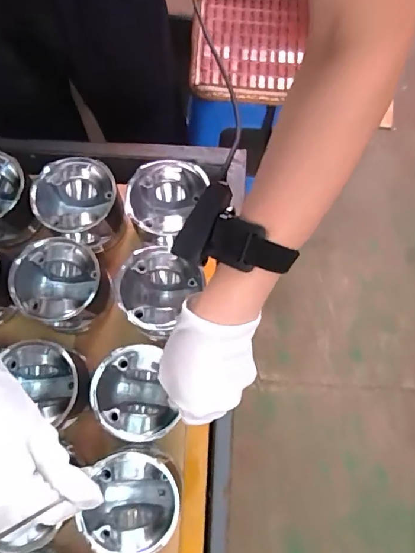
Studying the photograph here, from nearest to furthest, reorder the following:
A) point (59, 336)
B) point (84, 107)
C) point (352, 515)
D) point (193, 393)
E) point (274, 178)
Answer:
point (274, 178) < point (193, 393) < point (59, 336) < point (84, 107) < point (352, 515)

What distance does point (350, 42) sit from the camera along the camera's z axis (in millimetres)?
267

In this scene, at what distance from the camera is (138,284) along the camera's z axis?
1.688 ft

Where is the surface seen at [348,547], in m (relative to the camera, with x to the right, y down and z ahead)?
(0.326, 0.626, 1.032)

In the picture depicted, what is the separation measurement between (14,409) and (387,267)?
1228mm

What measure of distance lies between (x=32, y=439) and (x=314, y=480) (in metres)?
0.950

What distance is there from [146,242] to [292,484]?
2.760 ft

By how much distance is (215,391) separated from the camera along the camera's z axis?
0.384 meters

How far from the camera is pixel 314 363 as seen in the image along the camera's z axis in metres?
1.196

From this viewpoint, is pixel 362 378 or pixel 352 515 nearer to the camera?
pixel 352 515

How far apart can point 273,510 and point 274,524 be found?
3.0 centimetres

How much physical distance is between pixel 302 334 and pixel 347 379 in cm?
16.3

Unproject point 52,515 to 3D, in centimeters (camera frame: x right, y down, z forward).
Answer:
(-10.6, 16.4, 30.6)

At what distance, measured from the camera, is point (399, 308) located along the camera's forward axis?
4.132 ft

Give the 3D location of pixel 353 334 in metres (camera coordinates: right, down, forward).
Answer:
(0.400, 0.160, 1.230)

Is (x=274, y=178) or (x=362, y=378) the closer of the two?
(x=274, y=178)

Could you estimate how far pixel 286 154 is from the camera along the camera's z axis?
29.9cm

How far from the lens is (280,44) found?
881 millimetres

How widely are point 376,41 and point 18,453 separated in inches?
13.56

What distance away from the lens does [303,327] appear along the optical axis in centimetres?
122.1

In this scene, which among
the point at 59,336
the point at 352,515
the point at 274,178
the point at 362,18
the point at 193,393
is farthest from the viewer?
the point at 352,515

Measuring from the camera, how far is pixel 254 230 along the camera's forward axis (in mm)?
324

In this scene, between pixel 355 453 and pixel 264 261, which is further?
pixel 355 453
